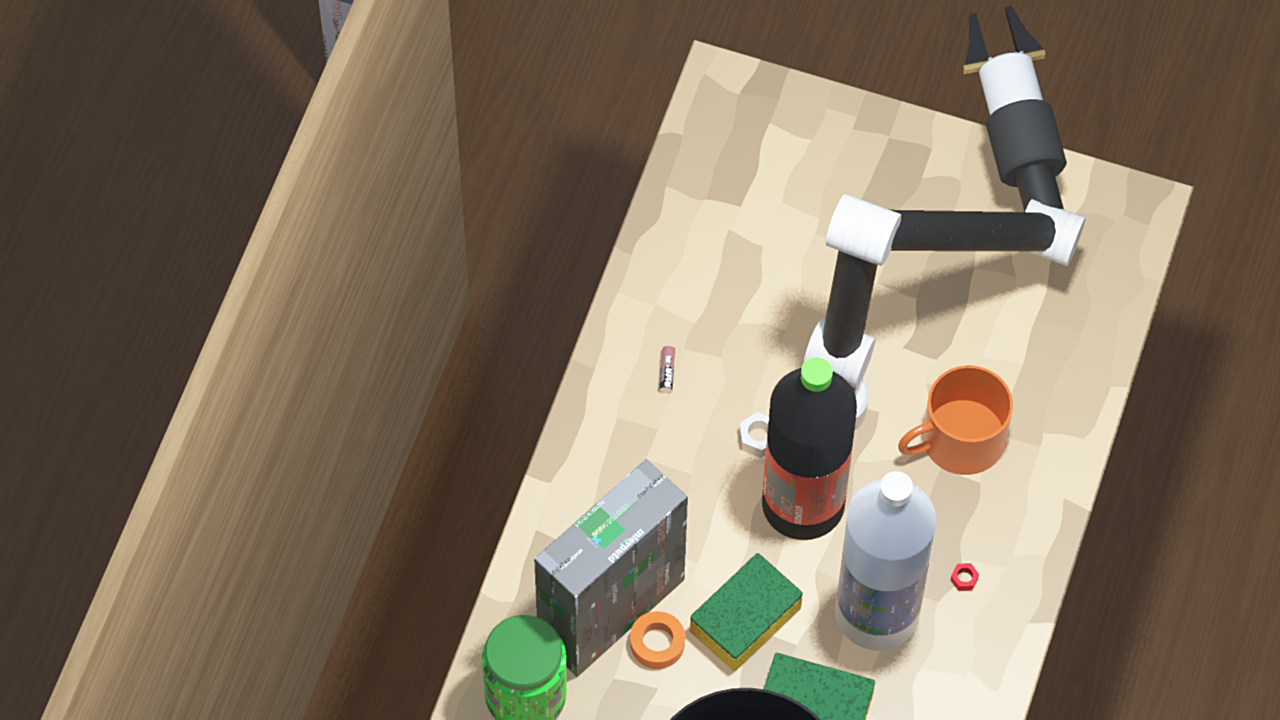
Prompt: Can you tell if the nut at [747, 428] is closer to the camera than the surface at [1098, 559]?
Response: yes

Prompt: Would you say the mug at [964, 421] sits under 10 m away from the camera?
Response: yes

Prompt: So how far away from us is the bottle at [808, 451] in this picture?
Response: 3.99 m

